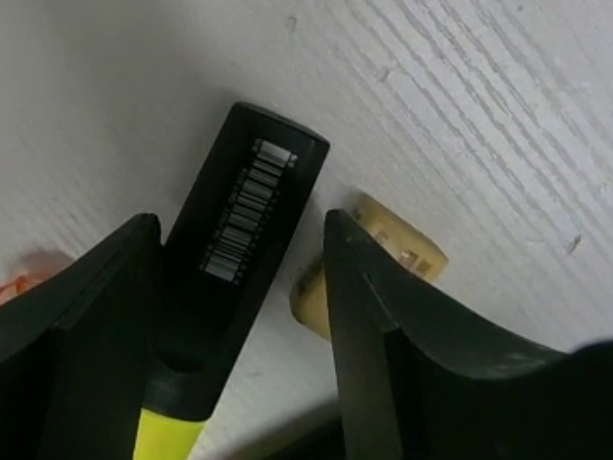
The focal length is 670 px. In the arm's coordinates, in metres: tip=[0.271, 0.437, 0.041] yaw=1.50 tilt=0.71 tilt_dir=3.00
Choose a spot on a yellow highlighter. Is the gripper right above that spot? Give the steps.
Yellow highlighter: pixel (231, 235)
Where the gripper would land: (242, 225)
Gap right in the picture ≈ -0.002 m
Gap up in the picture ≈ 0.000 m
Picture right, in the arm's axes = (cos(yaw), sin(yaw)) = (cos(1.50), sin(1.50)) = (0.071, 0.997)
Picture up, in the arm's axes = (-sin(yaw), cos(yaw)) = (-0.997, 0.071)
Move = gap right × picture right + gap up × picture up = -0.002 × (0.071, 0.997) + 0.000 × (-0.997, 0.071) = (0.000, -0.002) m
Goal = tip + move = (0.271, 0.437) + (0.000, -0.002) = (0.271, 0.435) m
Distance to move = √(0.000² + (-0.002)²) = 0.002 m
Lined up (within 0.02 m)? 0.002 < 0.02, so yes
